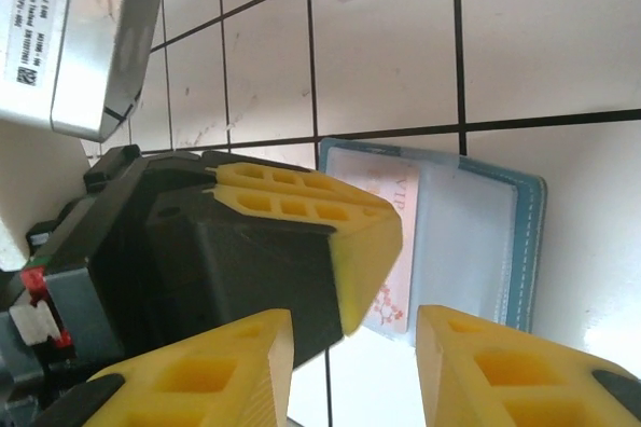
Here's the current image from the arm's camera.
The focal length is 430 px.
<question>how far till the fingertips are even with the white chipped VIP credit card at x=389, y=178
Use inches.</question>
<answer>about 4.8 inches</answer>
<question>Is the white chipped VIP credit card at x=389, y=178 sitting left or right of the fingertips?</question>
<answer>right</answer>
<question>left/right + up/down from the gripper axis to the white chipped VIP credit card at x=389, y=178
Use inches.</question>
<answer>right: 0.8 inches, down: 1.0 inches</answer>
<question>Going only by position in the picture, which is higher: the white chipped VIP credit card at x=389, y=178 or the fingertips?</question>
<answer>the white chipped VIP credit card at x=389, y=178</answer>
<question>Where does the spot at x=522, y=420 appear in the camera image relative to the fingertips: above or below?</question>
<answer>below</answer>
